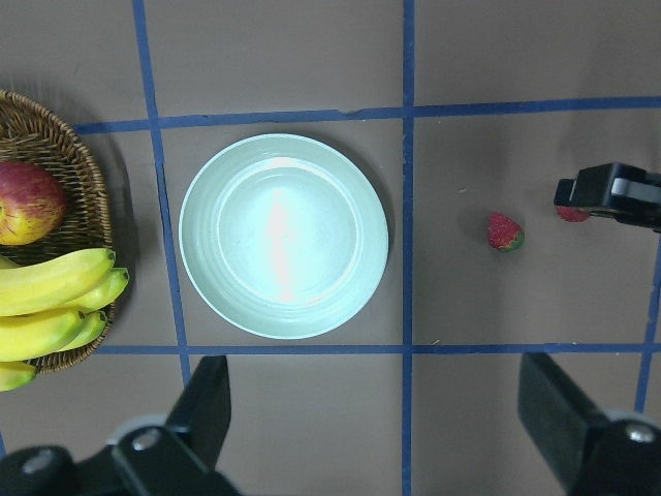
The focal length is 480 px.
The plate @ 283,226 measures twenty centimetres across.
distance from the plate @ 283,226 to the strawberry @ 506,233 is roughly twenty-one centimetres
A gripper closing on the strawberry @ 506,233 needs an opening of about three centimetres.
